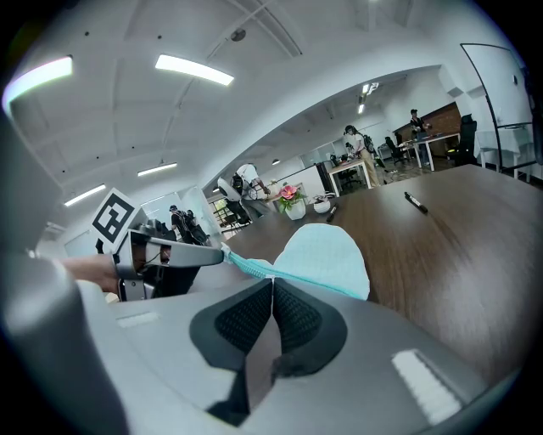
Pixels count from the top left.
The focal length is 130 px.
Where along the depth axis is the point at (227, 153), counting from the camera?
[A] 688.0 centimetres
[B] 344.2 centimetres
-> [B] 344.2 centimetres
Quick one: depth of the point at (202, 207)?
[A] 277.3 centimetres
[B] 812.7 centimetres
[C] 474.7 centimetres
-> [C] 474.7 centimetres
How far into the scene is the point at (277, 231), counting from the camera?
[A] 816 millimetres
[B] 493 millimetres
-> [B] 493 millimetres
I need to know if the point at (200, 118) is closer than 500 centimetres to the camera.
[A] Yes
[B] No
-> [A] Yes
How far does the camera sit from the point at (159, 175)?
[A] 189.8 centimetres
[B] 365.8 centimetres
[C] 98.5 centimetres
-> [B] 365.8 centimetres
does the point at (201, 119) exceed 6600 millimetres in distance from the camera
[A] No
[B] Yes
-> [A] No
